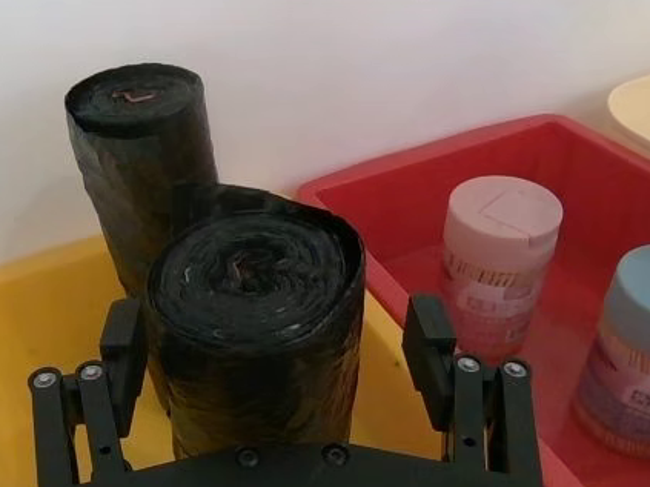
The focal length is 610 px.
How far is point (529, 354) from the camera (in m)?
0.322
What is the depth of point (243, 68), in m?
0.276
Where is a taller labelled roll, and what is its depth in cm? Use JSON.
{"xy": [139, 120], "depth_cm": 19.1}
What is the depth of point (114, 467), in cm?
12.5
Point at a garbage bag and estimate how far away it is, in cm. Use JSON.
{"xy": [257, 284], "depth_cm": 14.6}
